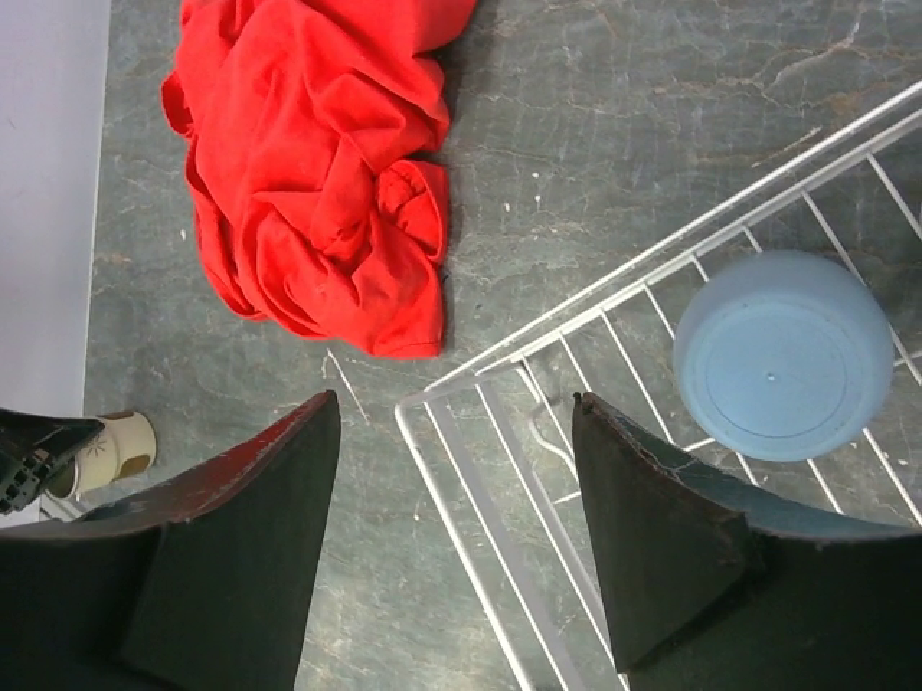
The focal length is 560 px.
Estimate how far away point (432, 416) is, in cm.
27.9
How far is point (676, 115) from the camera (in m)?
0.305
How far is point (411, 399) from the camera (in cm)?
26.1
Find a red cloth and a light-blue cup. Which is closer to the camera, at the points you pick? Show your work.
Red cloth: at (317, 160), depth ≈ 38.8 cm
Light-blue cup: at (782, 353), depth ≈ 16.0 cm
Compare the depths: 16.0 < 38.8
Closer: light-blue cup
